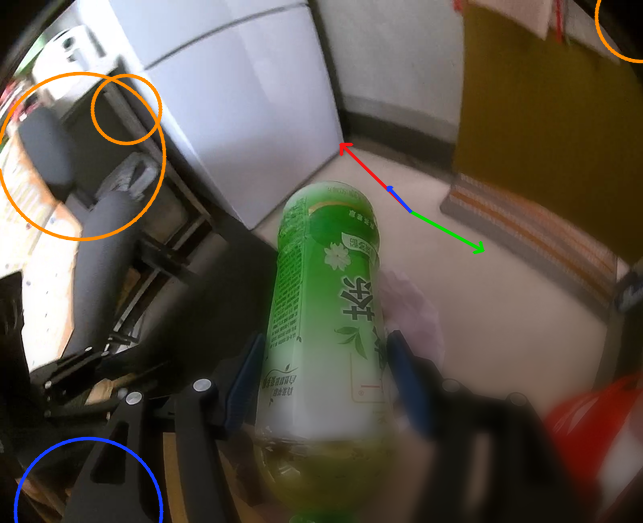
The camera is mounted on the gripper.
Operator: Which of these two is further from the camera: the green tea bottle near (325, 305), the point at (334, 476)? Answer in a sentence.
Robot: The green tea bottle near (325, 305) is farther.
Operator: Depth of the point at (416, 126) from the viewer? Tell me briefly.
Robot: About 0.687 meters.
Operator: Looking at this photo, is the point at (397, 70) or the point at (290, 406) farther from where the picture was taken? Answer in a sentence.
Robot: The point at (397, 70) sits farther back.
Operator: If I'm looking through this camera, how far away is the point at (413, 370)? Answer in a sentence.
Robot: The depth is 0.084 meters.
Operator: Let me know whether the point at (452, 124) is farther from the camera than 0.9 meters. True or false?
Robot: False
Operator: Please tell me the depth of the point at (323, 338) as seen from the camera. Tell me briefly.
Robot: Maybe 0.097 meters.
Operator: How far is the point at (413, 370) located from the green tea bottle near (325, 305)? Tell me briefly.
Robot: roughly 0.046 meters
